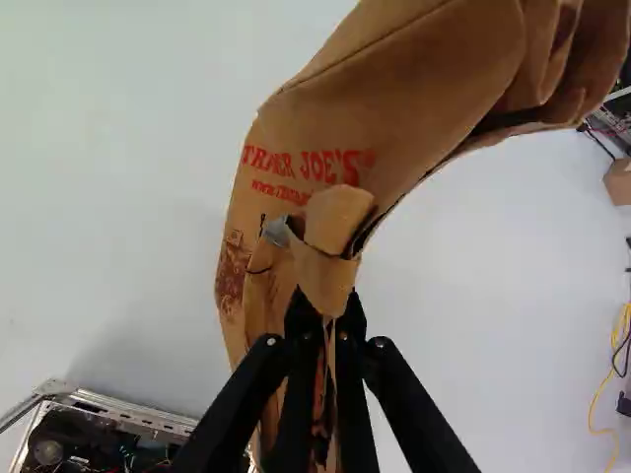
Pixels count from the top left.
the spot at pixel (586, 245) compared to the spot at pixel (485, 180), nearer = the spot at pixel (485, 180)
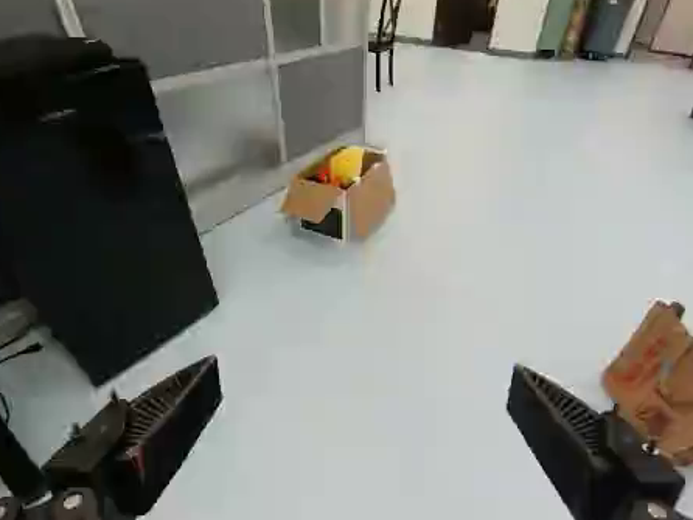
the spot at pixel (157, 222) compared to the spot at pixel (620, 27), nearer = the spot at pixel (157, 222)
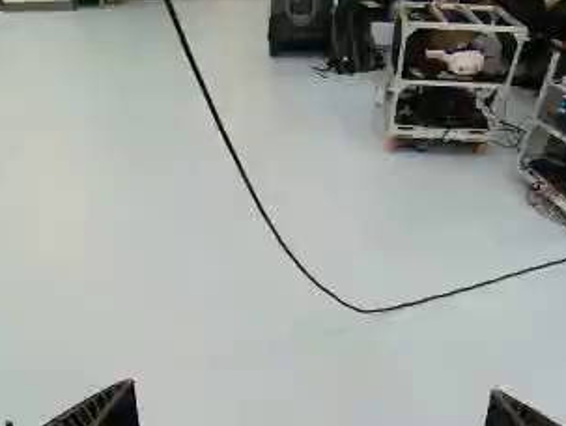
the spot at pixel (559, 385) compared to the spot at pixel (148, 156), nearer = the spot at pixel (559, 385)
